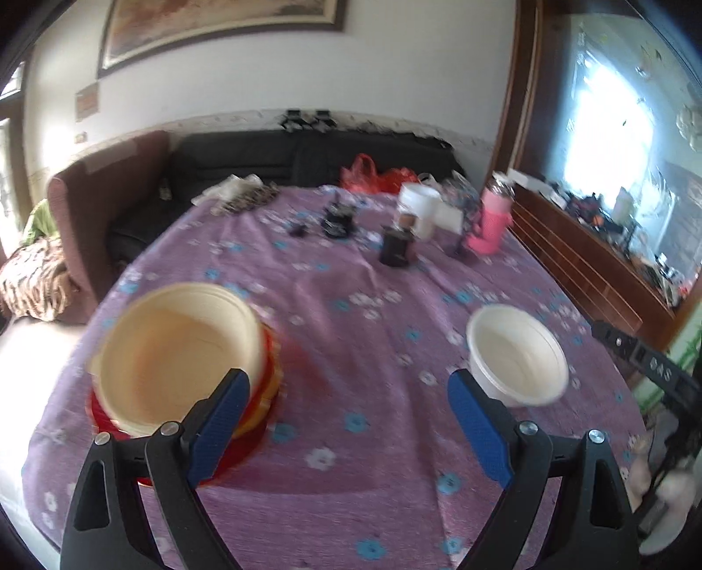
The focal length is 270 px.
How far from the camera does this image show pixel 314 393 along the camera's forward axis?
0.862ft

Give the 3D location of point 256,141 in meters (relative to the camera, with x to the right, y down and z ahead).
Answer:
(-0.543, -0.902, 1.320)

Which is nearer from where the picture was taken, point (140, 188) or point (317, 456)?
point (317, 456)

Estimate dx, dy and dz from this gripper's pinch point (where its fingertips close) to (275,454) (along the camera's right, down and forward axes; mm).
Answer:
(-65, 107, 74)

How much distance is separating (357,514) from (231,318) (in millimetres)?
202

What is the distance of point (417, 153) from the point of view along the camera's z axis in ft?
4.684

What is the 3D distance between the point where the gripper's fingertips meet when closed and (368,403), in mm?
152

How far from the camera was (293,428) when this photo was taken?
0.229m

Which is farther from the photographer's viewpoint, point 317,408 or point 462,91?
point 462,91

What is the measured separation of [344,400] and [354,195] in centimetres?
57.3

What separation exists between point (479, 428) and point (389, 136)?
1743 mm

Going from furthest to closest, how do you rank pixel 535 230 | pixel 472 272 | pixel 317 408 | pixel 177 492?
pixel 535 230
pixel 472 272
pixel 317 408
pixel 177 492

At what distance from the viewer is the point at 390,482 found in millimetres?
194

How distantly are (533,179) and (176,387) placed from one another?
1.612 m

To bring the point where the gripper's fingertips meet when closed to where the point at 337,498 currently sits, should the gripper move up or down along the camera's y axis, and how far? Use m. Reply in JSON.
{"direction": "down", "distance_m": 0.135}

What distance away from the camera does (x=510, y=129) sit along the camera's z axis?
1259 mm

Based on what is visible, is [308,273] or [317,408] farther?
[308,273]

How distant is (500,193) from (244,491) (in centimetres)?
63.3

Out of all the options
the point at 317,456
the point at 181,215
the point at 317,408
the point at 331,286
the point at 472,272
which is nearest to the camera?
the point at 317,456

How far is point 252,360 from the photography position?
0.181 m

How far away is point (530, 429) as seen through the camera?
6.4cm

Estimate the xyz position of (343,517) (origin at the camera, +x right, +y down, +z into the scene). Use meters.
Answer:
(-0.004, 0.182, 0.166)

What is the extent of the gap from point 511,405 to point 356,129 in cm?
172.9

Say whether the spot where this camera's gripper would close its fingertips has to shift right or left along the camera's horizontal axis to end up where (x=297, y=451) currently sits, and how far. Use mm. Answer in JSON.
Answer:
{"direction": "left", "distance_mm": 46}

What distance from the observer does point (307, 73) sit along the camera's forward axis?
124.7 cm

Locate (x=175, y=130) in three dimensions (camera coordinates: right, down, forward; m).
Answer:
(-1.201, -1.151, 1.313)

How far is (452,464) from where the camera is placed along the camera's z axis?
21.0 cm
